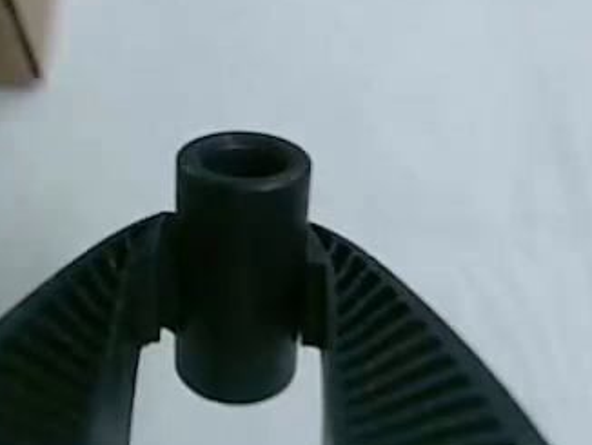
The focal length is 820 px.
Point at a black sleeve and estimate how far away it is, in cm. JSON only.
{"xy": [240, 229], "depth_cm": 12.1}
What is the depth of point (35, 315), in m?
0.106
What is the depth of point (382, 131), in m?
0.251
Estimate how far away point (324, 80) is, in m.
0.260
